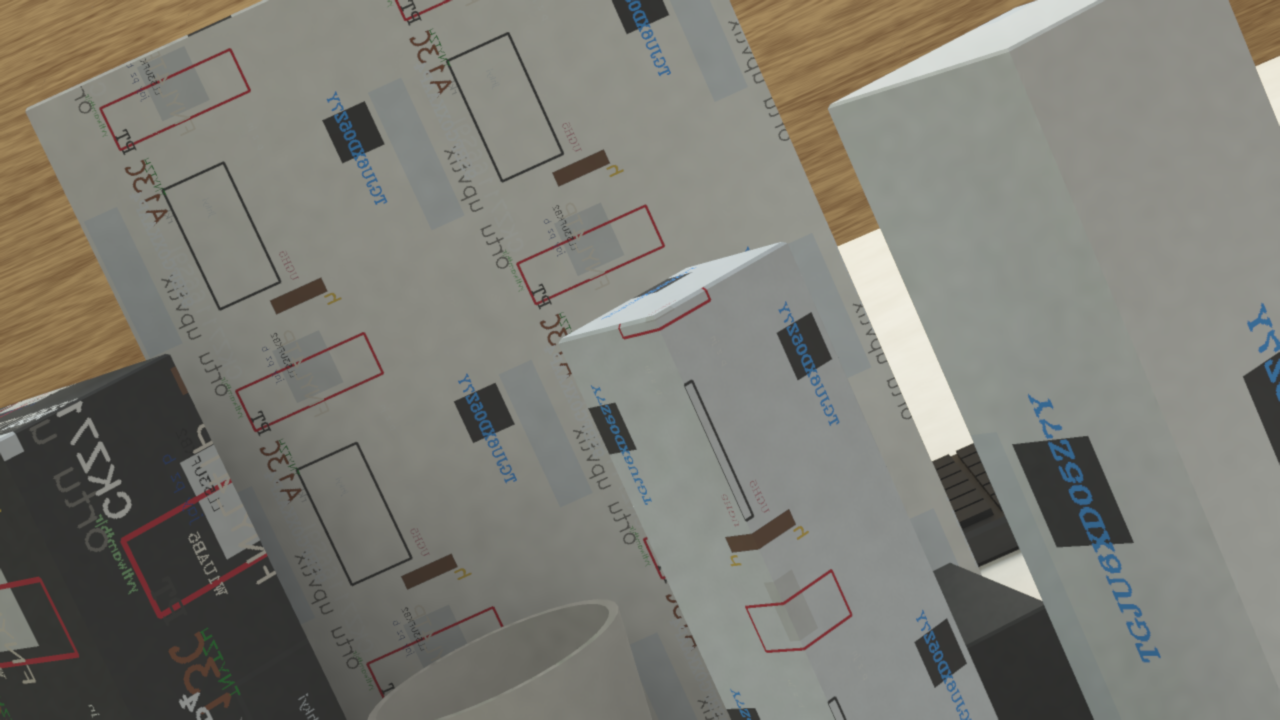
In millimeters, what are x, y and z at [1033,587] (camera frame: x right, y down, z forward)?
(139, 80, 906)

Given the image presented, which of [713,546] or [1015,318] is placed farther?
[1015,318]

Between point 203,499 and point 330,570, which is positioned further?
point 330,570

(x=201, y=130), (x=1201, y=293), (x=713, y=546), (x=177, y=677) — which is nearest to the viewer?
(x=713, y=546)

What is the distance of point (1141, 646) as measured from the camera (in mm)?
646

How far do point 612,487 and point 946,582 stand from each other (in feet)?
0.395

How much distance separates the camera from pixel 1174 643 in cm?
63.5

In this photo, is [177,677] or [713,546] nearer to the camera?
[713,546]

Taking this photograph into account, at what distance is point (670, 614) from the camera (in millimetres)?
814

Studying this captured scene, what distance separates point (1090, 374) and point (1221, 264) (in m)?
0.041

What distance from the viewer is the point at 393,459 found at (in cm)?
80.3

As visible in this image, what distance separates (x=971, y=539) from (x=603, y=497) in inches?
7.92

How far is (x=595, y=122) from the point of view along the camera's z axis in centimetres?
79.1

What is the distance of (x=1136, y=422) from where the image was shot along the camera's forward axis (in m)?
0.610

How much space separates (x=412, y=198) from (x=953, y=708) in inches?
11.03

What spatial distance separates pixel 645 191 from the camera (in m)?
0.795

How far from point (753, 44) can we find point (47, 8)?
0.971m

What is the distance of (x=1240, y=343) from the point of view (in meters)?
0.617

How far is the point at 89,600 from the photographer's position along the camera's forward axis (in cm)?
71.8

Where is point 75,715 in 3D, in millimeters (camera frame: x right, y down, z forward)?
(-164, 103, 747)

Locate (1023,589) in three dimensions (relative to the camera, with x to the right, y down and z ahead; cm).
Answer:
(13.6, 8.1, 90.9)

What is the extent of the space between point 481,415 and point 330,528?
59 millimetres

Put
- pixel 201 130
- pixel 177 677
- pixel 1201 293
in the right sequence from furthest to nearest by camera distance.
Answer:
pixel 201 130
pixel 177 677
pixel 1201 293
